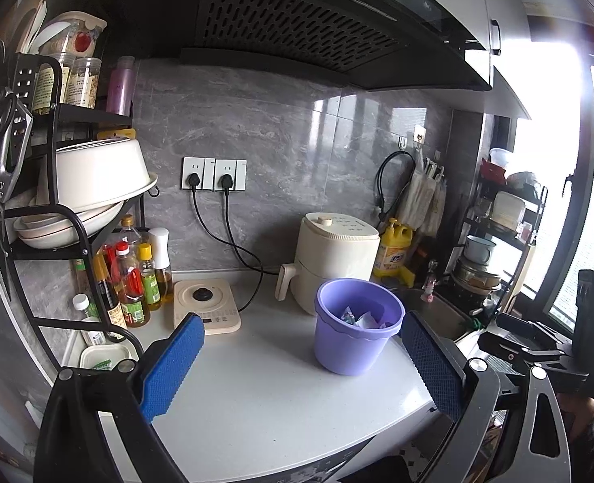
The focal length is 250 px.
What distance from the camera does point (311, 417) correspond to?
0.39 m

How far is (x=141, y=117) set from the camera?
0.49 metres

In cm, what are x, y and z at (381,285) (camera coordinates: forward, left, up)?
(90.2, -32.1, -16.5)

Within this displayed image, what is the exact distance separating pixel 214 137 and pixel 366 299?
0.57 meters

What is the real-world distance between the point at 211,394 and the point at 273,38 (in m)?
0.75

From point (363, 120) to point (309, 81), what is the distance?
22.3cm

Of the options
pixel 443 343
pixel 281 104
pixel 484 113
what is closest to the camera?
pixel 443 343

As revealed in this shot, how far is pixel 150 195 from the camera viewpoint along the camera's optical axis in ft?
1.83

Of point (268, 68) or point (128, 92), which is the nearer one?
point (128, 92)

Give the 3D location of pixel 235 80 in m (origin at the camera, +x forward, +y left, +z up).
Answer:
(0.544, 0.164, 0.427)

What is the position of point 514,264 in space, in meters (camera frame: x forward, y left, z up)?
(0.732, -0.898, -0.092)

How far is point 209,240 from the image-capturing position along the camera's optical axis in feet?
2.31

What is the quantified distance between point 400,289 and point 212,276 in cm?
68.3

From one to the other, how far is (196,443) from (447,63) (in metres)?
0.82

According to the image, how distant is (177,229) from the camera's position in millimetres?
650

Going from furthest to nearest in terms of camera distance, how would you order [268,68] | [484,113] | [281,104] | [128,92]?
[484,113] → [281,104] → [268,68] → [128,92]

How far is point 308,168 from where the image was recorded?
73.3 cm

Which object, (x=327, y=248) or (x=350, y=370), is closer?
(x=350, y=370)

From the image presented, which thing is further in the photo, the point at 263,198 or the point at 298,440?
the point at 263,198

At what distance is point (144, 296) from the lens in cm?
53.1

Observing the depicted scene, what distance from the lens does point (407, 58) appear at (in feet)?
1.22

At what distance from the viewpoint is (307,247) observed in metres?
0.66

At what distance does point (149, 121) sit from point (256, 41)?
33.0 cm
